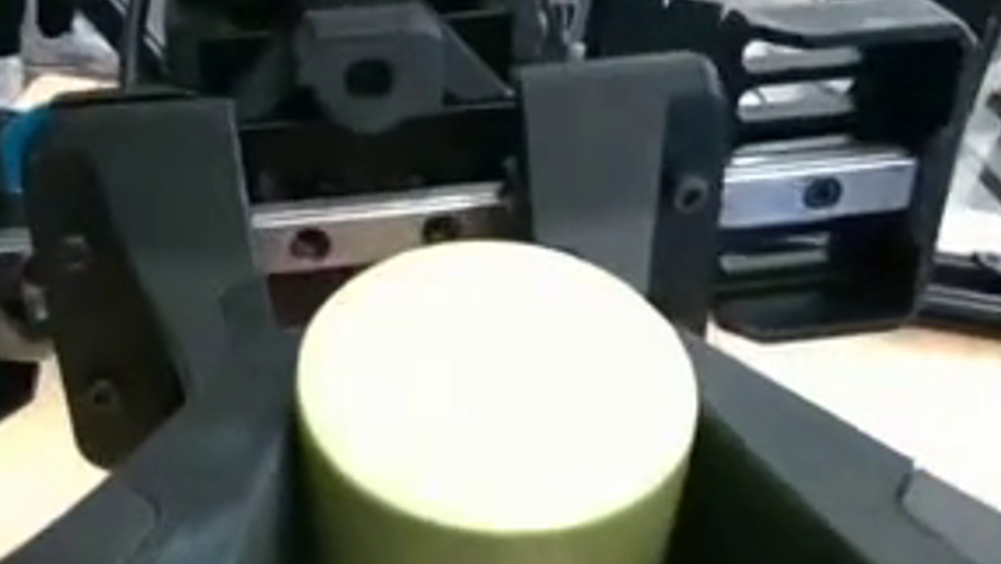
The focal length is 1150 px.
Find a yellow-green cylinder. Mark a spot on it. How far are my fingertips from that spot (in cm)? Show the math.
Where the fingertips would meet: at (464, 408), depth ≈ 10.9 cm
Yellow-green cylinder: at (498, 376), depth ≈ 8.3 cm
Ahead = object depth - fingertip depth = 8.3 - 10.9 = -2.6 cm
Right of the fingertips ≈ 0.0 cm
Down from the fingertips ≈ -0.7 cm
Total distance = √(ahead² + right² + down²) = √((-2.6)² + 0.0² + (-0.7)²) = 2.7 cm
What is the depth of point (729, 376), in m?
0.09
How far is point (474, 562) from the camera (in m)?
0.07
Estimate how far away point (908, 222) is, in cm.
18.4
